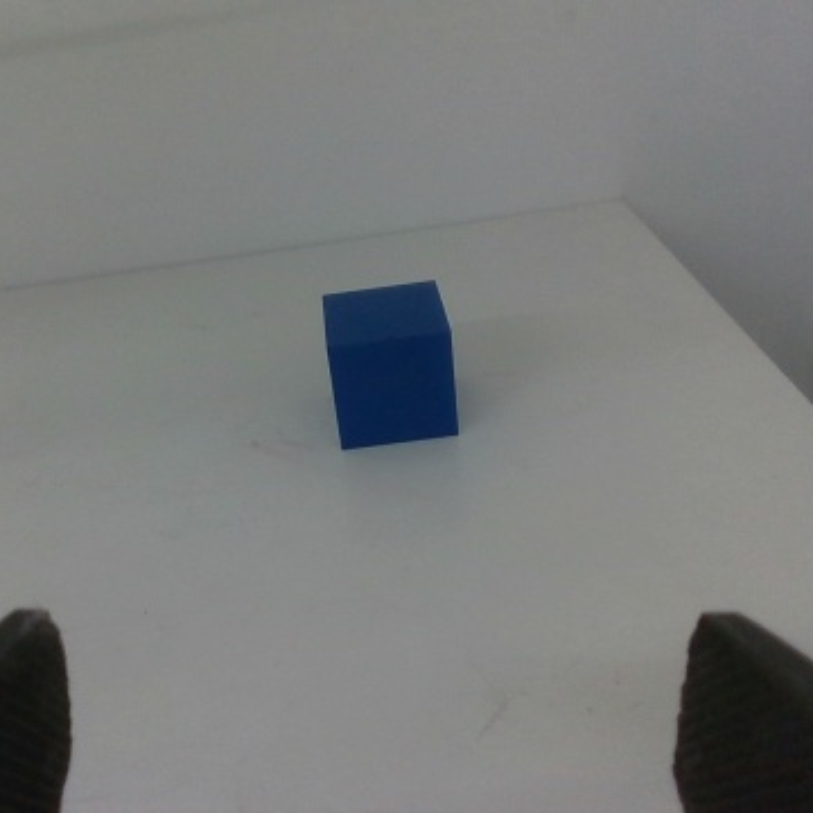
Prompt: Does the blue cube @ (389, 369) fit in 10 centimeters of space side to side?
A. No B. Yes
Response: B. Yes

